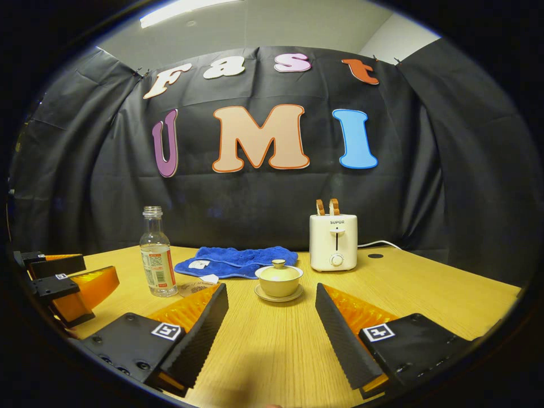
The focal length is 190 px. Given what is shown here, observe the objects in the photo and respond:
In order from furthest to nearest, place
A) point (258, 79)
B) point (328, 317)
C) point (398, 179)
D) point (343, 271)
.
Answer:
point (258, 79) → point (398, 179) → point (343, 271) → point (328, 317)

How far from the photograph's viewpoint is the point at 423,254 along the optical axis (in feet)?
1.897

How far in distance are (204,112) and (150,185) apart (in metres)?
0.467

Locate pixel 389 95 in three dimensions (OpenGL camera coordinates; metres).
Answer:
(0.603, 0.648, -0.624)

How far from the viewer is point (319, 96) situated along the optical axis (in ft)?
2.169

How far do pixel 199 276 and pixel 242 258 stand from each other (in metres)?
0.143

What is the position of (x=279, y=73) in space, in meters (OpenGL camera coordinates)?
(0.030, 0.739, -0.676)

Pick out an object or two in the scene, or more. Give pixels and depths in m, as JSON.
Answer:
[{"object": "coaster", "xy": [191, 288], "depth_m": 0.339}, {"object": "teacup", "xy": [279, 278], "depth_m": 0.295}, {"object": "white toaster", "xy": [333, 241], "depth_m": 0.442}, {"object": "bottle", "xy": [157, 258], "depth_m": 0.276}]

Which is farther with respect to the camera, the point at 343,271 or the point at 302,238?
the point at 302,238

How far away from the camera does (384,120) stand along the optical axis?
631 mm

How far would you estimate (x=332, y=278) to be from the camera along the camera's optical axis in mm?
406

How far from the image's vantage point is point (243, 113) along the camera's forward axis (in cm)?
66.8

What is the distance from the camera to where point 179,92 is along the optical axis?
2.314ft

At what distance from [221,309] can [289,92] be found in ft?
2.865

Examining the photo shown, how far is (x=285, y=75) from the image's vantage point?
0.673 meters

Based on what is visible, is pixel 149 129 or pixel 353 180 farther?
pixel 149 129

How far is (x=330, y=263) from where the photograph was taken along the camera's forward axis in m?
0.435

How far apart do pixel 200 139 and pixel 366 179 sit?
716 mm
